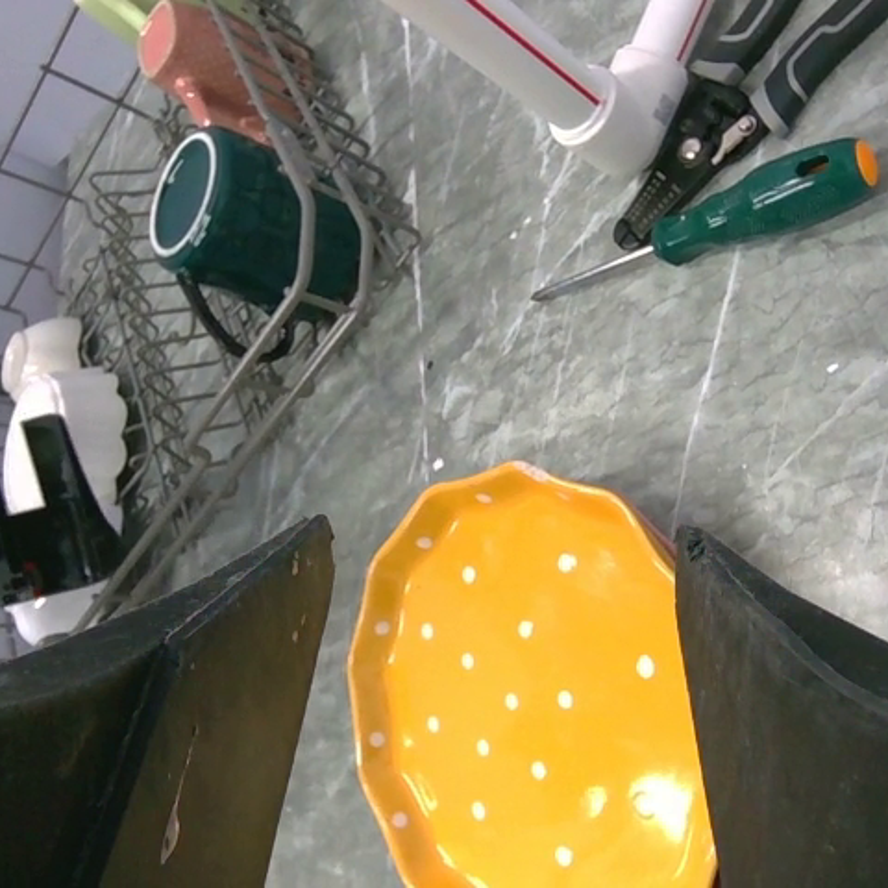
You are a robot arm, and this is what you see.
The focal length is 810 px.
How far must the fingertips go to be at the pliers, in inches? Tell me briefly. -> I'd put it at 9.8 inches.
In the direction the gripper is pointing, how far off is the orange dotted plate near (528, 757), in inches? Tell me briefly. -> Something like 1.1 inches.
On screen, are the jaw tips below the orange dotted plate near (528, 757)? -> No.
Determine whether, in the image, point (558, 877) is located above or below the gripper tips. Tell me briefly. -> In the image, point (558, 877) is below the gripper tips.
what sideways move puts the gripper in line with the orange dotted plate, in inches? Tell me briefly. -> For the orange dotted plate: 0.2 inches right.
